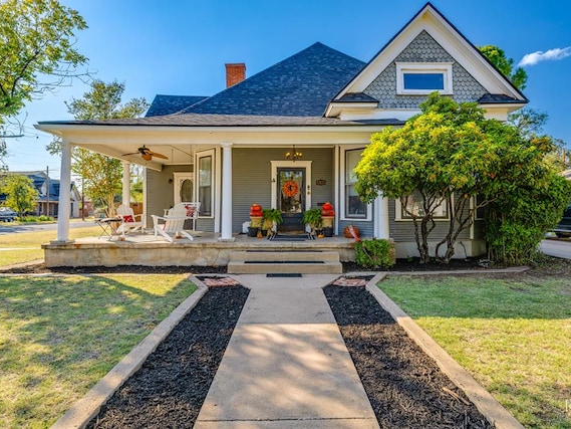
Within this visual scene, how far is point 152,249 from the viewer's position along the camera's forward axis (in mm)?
7587

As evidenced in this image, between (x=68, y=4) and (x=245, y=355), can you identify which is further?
(x=68, y=4)

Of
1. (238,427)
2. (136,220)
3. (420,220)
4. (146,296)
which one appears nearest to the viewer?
(238,427)

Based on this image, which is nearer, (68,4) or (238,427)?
(238,427)

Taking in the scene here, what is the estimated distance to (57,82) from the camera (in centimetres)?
1008

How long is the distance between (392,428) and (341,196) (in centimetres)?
741

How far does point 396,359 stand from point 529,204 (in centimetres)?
644

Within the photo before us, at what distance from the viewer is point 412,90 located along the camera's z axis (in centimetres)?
906

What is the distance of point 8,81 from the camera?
350 inches

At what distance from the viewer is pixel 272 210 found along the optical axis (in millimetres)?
9148

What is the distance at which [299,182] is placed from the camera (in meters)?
9.76

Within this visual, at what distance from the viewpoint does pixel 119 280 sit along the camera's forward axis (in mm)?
6181

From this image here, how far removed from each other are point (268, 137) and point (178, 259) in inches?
147

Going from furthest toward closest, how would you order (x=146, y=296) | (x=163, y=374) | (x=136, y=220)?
(x=136, y=220) → (x=146, y=296) → (x=163, y=374)

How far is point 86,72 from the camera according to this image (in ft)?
34.4

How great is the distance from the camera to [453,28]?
28.5 ft

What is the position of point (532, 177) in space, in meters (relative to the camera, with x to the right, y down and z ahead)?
(5.10, -0.77, 6.19)

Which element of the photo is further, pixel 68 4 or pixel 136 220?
pixel 136 220

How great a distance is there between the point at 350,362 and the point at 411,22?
9.64m

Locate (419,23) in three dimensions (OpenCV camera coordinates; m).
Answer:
(3.96, -5.62, 8.97)

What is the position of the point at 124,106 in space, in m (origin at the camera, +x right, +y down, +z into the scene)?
(-9.72, -6.51, 19.20)

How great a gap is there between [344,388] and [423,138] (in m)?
5.30

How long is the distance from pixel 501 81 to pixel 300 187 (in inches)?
262
